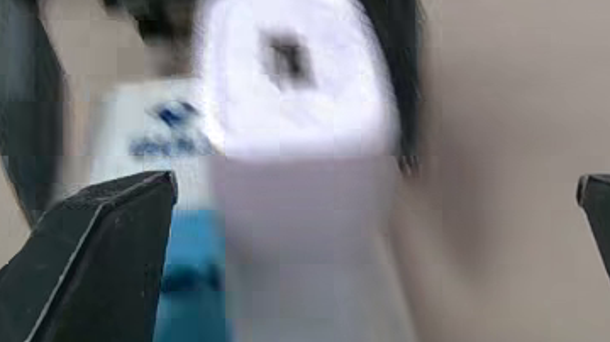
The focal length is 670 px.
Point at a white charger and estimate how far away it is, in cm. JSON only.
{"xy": [297, 112], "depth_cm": 9.3}
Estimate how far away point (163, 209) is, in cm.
10.1
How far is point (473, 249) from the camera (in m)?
0.152
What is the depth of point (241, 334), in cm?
10.7
